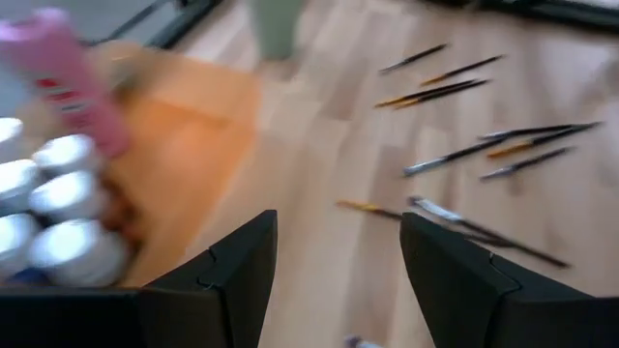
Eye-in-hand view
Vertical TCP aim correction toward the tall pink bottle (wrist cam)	up
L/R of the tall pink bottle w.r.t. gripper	left
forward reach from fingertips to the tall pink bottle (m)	0.149
